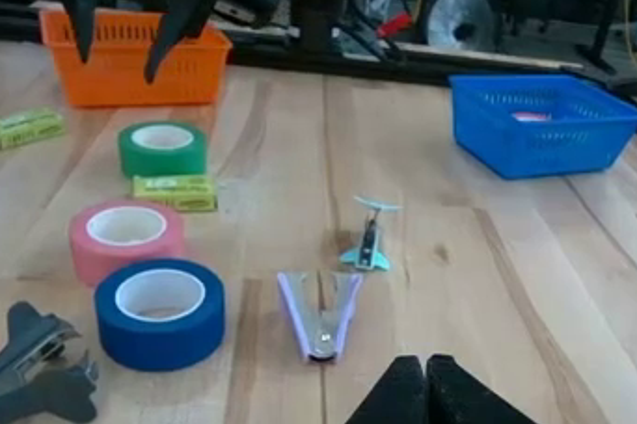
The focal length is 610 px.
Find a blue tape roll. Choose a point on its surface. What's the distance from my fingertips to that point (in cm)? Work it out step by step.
Where the fingertips would meet: pixel (435, 391), depth ≈ 10.9 cm
Blue tape roll: pixel (161, 298), depth ≈ 29.7 cm
Forward = object depth - fingertip depth = 29.7 - 10.9 = 18.8 cm
Right of the fingertips ≈ -11.6 cm
Down from the fingertips ≈ -1.4 cm
Distance = √(forward² + right² + down²) = √(18.8² + (-11.6)² + (-1.4)²) = 22.1 cm
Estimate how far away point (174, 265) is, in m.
0.307
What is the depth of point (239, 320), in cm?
32.4
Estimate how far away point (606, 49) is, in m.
3.889
